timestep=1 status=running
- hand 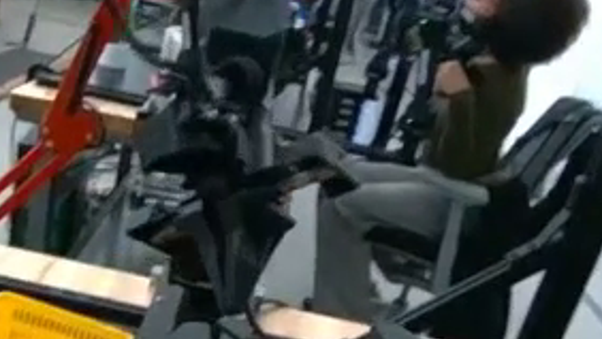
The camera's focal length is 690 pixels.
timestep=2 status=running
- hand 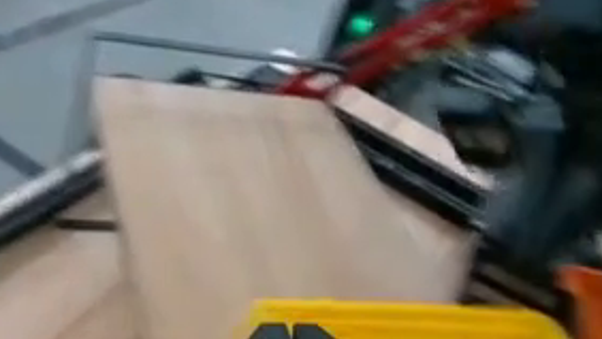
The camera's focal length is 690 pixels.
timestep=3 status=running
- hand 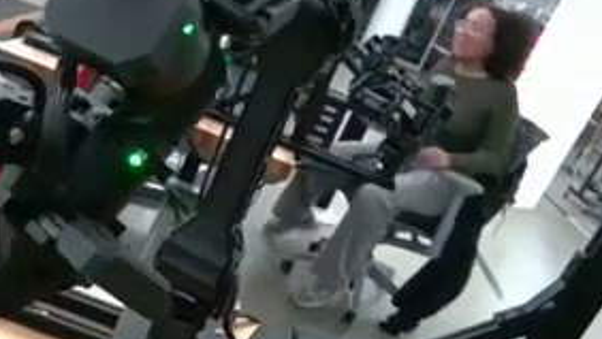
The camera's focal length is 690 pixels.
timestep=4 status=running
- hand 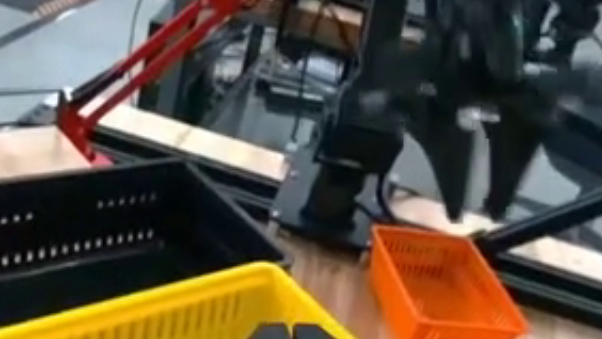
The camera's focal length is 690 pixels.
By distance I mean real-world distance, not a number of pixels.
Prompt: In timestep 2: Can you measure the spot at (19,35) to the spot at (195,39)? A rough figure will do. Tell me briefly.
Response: approx 72 cm

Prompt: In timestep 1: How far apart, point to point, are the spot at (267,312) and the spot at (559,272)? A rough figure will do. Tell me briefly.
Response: About 35 cm, straight-line.

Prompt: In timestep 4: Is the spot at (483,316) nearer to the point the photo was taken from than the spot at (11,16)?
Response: Yes.

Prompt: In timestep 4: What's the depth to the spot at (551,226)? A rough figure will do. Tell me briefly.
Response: 74 cm, roughly.

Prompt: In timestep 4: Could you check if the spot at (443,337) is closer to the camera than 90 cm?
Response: Yes.

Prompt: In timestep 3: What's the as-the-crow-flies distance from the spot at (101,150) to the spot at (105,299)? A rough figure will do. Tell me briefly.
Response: About 48 cm.

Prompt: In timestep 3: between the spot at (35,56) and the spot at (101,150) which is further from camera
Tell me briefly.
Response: the spot at (35,56)

